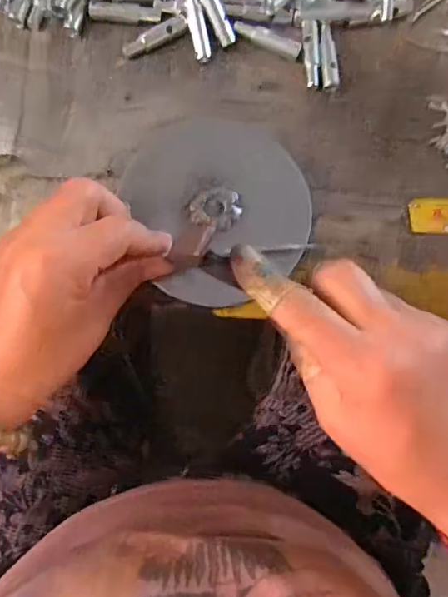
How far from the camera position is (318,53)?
347 mm

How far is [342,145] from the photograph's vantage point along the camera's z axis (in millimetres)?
340

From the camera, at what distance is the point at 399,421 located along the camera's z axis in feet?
0.74

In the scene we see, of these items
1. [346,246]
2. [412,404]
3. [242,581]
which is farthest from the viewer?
[346,246]

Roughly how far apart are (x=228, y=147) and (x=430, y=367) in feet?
0.63

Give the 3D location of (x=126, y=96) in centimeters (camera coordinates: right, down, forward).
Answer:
(-6.9, -14.2, 32.8)

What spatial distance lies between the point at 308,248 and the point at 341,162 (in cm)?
7.0

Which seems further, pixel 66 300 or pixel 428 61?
pixel 428 61

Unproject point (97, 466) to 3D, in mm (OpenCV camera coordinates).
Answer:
(-116, 154, 427)

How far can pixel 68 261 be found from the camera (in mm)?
231

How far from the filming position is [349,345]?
22.4 cm

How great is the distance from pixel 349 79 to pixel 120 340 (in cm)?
28.8

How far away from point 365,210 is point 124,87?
0.19 meters

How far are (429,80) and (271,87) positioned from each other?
4.76 inches

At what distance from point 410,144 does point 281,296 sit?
0.626 ft

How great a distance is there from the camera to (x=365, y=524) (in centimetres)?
43.5

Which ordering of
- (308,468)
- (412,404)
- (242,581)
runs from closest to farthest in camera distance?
(412,404) → (242,581) → (308,468)

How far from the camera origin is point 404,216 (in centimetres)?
33.9

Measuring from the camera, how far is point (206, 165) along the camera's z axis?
31.8 centimetres

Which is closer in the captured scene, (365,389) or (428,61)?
(365,389)

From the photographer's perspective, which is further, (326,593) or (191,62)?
(191,62)

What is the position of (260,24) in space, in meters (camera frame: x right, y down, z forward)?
(0.026, -0.199, 0.345)

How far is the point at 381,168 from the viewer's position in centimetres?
34.3
